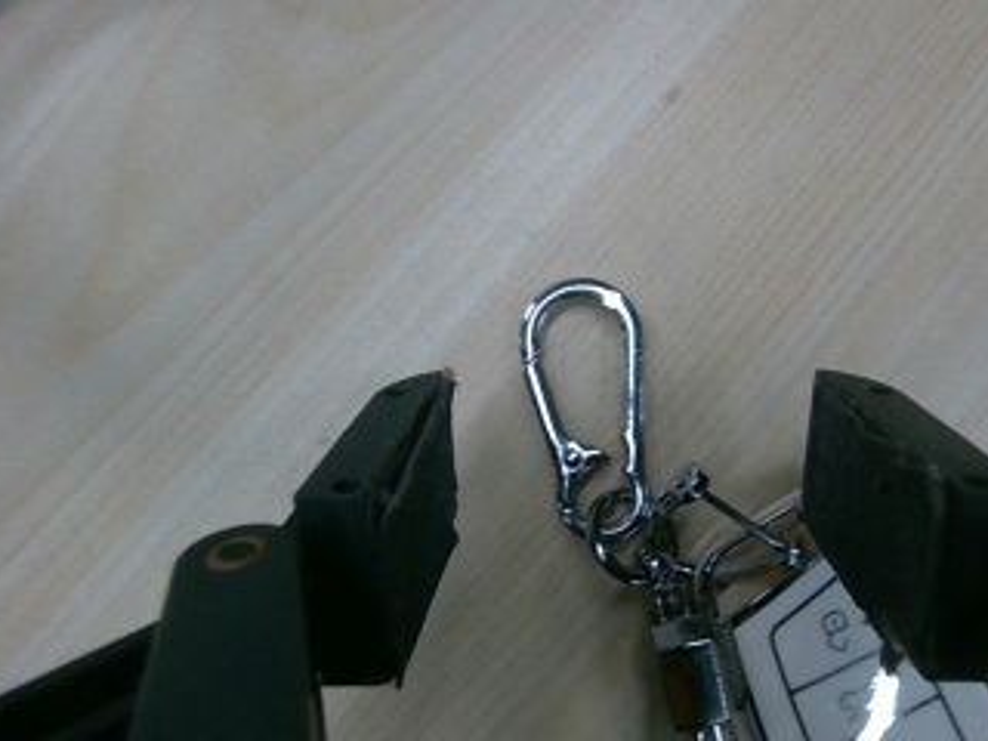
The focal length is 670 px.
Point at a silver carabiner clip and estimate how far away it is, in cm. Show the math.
Pixel: (578, 458)
Opposite edges: (578, 279), (592, 541)
Size in pixels = √((592 - 578)² + (541 - 279)²) = 262 px
Actual size ≈ 4.6 cm
Depth = focal length × actual size / size in pixels = 670 × 4.6 / 262 = 11.8 cm
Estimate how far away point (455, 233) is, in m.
0.124
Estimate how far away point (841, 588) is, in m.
0.105
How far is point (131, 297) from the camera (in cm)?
12.3
